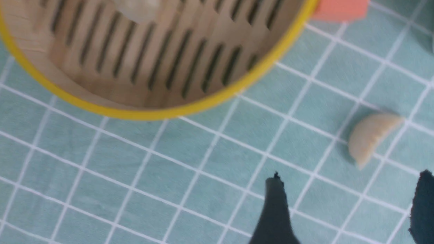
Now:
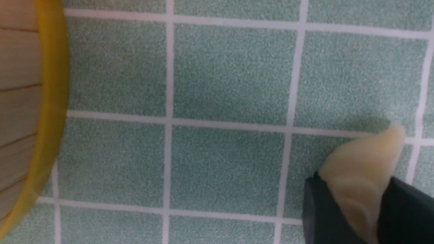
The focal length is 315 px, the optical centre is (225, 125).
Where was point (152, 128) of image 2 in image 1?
[302, 79]
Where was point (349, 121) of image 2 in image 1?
[388, 107]
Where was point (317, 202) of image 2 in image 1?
on the gripper
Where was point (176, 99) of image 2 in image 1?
[319, 70]
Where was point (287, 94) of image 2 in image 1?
[368, 86]
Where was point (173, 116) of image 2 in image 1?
[314, 77]
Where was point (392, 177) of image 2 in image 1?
on the gripper
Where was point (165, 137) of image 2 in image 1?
[306, 85]
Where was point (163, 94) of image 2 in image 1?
[315, 65]
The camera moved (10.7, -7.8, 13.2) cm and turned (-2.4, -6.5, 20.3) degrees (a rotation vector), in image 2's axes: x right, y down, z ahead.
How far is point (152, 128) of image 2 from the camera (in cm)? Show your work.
Same point in image 1: (302, 79)
Lens distortion: small
Corrected for the turn = (302, 79) rotated by (2.4, 6.5, -20.3) degrees = (317, 33)
Parallax in x = 317 - 152 = 165 px
Pixels from centre = 317 - 225 = 92 px
Depth = (focal length * move right - pixels from centre * move ahead) / parallax = (315 * 10.7 - 92 * 13.2) / 165 = (3370.5 - 1214.4) / 165 = 2156.1 / 165 = 13.1 cm
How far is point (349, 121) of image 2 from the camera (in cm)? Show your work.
Same point in image 1: (388, 107)
Lens distortion: small
Corrected for the turn = (388, 107) rotated by (2.4, 6.5, -20.3) degrees = (416, 26)
Parallax in y = 26 - 121 = -95 px
Pixels from centre = 26 - 125 = -99 px
Depth = (focal length * move down - pixels from centre * move ahead) / parallax = (315 * (-7.8) - (-99) * 13.2) / (-95) = (-2457 - (-1306.8)) / (-95) = -1150.2 / (-95) = 12.1 cm
